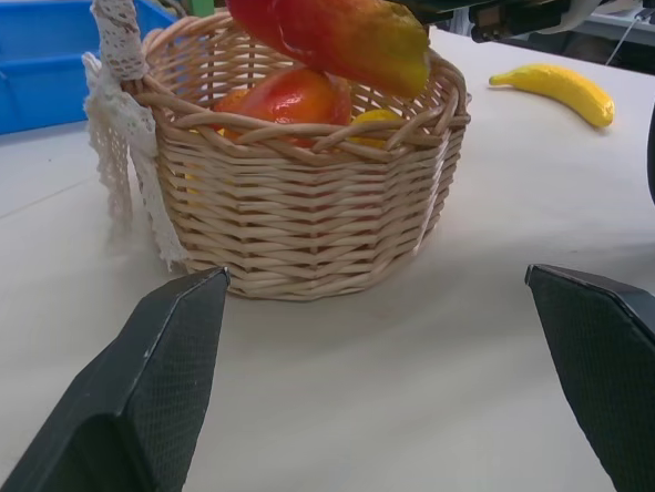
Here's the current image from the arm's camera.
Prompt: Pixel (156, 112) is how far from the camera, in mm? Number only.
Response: 196

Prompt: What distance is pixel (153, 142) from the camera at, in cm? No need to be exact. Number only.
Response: 20

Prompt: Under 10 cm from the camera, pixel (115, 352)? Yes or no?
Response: yes

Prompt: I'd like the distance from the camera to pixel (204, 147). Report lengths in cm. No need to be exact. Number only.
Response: 19

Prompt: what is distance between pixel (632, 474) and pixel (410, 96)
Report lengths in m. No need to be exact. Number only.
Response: 0.21

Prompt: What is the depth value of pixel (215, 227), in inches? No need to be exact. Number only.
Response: 9

